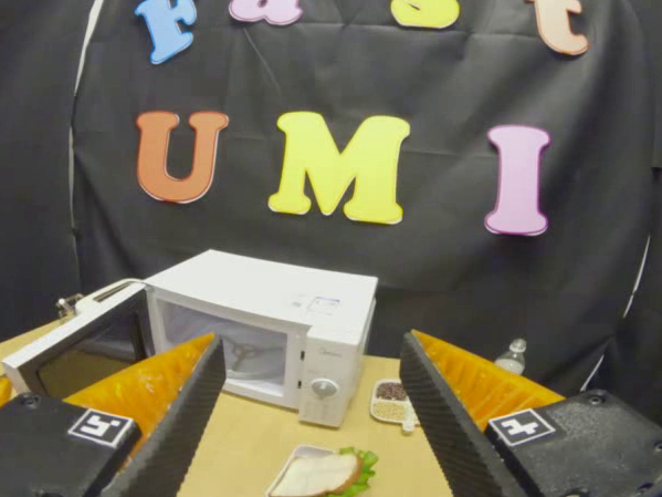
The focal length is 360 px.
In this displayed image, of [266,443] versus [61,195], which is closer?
[266,443]

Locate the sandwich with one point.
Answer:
[318,475]

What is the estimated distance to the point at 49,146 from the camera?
856 millimetres

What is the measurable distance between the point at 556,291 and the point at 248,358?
2.648 ft

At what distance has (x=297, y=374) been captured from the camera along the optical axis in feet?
1.899

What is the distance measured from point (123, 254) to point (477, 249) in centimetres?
111.4

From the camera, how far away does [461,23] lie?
2.353 feet

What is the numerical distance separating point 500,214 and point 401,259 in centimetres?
28.8

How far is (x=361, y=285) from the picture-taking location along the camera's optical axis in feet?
2.417

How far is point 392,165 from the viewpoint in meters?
0.868

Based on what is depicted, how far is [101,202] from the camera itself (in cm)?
101.4

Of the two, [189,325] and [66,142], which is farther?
[66,142]

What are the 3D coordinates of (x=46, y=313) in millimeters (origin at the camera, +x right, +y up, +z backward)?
(-978, -308, -930)

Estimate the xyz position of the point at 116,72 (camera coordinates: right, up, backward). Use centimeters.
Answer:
(-72.7, 65.3, -89.3)

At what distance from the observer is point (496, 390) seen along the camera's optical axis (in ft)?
0.321

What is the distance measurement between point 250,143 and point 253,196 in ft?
0.552

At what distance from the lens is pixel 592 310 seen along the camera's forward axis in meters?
0.811

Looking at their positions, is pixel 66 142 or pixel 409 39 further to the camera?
pixel 66 142
